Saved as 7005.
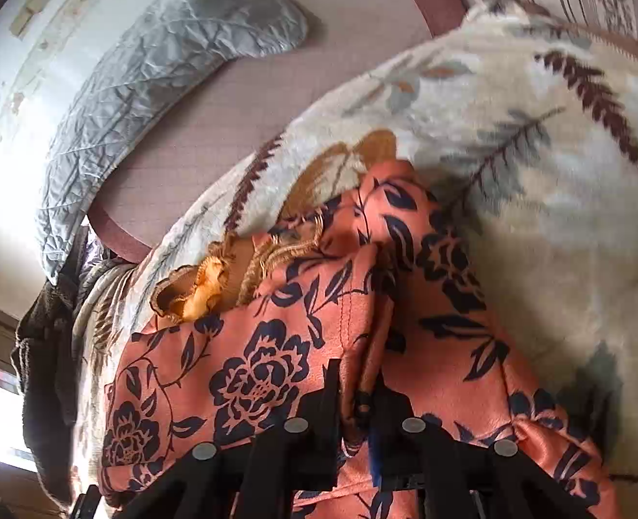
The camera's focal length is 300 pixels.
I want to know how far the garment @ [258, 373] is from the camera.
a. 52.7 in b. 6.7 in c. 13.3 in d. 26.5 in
b
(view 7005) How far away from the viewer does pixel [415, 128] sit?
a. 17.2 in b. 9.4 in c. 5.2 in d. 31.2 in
b
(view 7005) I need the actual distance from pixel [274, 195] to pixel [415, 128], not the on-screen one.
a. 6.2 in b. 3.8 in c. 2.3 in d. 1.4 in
a
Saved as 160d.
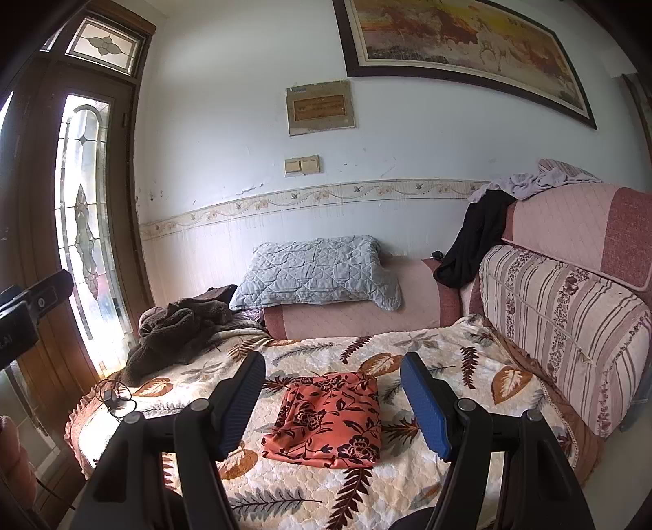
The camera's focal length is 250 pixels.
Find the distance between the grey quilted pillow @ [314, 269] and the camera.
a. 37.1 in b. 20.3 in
a
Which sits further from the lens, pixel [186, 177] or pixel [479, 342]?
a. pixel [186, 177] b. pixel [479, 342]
a
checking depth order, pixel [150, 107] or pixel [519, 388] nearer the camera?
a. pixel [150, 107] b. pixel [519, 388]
b
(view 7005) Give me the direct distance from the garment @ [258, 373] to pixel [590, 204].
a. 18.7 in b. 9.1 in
b
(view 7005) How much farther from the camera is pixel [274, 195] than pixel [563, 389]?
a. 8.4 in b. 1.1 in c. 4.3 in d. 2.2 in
a
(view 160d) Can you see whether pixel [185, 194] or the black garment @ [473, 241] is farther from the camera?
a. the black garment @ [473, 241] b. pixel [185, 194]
b
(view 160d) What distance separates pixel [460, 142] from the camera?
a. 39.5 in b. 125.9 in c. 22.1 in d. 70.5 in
a
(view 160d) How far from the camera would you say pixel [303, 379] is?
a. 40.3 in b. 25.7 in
b
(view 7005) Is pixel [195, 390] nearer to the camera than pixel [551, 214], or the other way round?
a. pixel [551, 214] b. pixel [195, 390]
a
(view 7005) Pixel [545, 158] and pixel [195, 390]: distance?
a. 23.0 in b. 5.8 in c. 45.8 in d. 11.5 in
d
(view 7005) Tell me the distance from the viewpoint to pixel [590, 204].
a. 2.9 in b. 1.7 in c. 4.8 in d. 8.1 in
c
